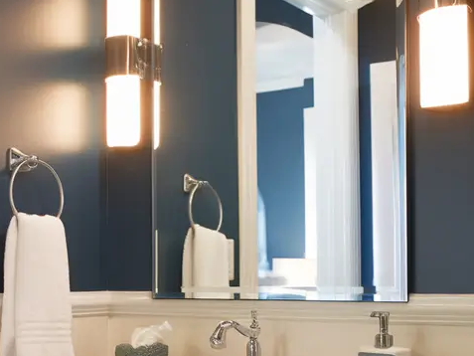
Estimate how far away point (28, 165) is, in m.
1.854
